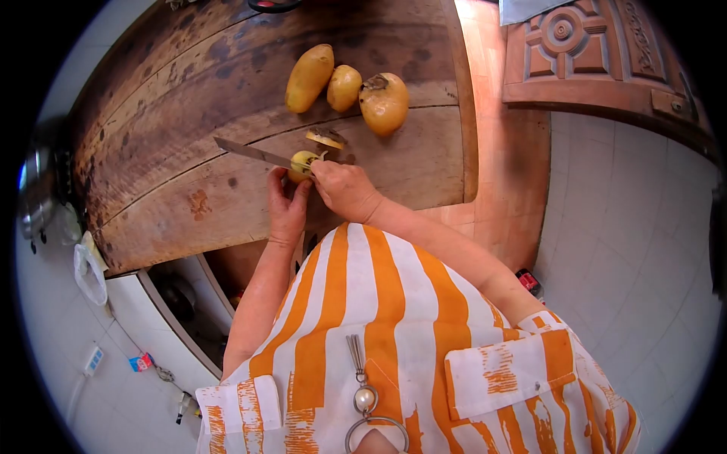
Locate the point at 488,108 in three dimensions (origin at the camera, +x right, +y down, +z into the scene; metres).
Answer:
(0.584, -0.686, 0.944)

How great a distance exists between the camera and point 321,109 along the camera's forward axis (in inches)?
12.96

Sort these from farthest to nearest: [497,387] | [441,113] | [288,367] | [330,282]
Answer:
[441,113], [330,282], [288,367], [497,387]

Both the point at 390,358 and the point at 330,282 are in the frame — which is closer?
the point at 390,358

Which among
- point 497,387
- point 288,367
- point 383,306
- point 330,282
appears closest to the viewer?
point 497,387

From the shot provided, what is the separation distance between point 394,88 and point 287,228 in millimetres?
260

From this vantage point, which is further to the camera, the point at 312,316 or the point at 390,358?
the point at 312,316

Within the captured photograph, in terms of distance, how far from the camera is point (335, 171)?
296mm

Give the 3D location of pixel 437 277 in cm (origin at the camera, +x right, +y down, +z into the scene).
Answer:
(5.7, 3.2, 20.2)

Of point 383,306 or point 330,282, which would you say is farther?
point 330,282

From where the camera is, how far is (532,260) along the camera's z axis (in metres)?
1.393

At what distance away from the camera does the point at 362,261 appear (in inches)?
9.61

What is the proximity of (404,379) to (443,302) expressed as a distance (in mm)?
67

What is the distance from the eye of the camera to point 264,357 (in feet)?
0.457

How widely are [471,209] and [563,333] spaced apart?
1.195m

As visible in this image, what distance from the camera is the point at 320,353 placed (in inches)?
5.64

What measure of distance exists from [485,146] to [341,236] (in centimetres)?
106.1

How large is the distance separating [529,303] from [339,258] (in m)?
0.215

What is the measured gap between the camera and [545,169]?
1099 mm

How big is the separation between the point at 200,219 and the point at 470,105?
1.943 ft

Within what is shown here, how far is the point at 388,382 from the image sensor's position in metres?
0.125

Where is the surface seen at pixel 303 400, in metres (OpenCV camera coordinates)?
(-0.045, 0.100, 0.117)

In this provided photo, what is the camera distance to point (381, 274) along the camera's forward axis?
0.709 ft
